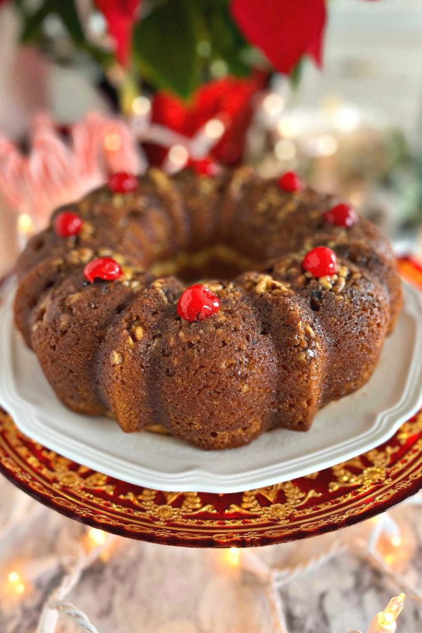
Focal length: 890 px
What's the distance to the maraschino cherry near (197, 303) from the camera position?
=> 50.5 cm
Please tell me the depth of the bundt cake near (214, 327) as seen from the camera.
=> 50.6 cm
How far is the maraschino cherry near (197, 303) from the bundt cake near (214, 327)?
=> 1.7 cm
